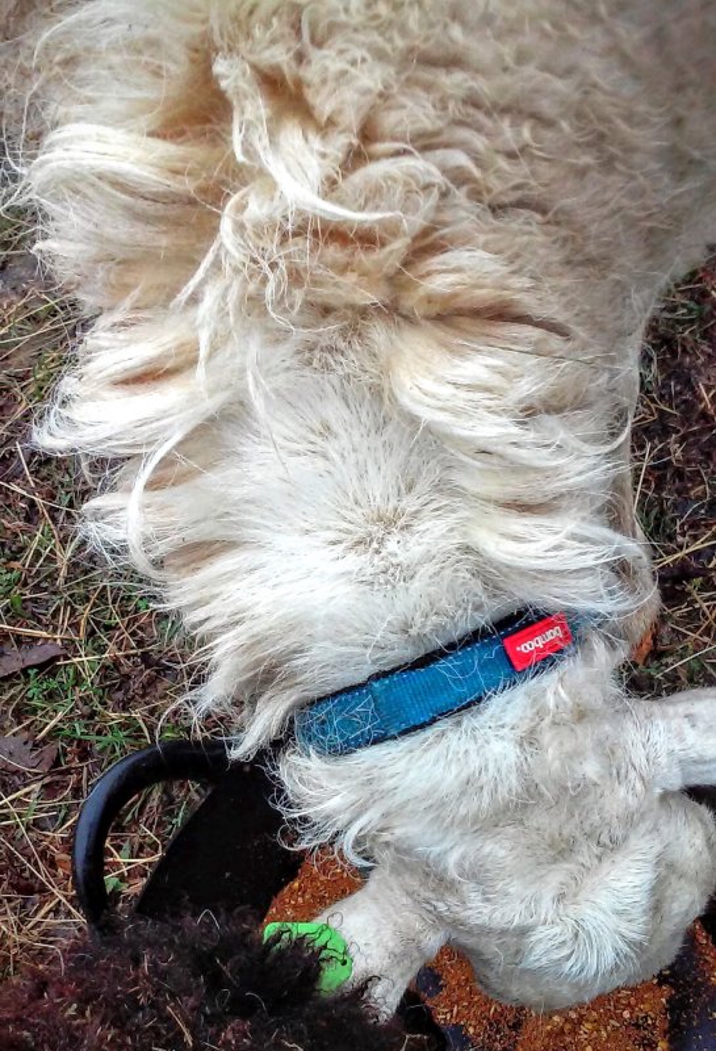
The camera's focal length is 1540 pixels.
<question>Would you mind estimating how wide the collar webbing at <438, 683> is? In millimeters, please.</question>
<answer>around 28 millimeters</answer>
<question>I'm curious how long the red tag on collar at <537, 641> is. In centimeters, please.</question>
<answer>around 3.2 centimeters</answer>
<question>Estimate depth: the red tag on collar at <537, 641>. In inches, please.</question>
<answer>around 28.2 inches</answer>
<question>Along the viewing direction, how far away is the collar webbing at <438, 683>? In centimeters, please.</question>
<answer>around 70.2 centimeters</answer>
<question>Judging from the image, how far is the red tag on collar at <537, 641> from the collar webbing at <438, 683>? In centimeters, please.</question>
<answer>around 5.3 centimeters</answer>
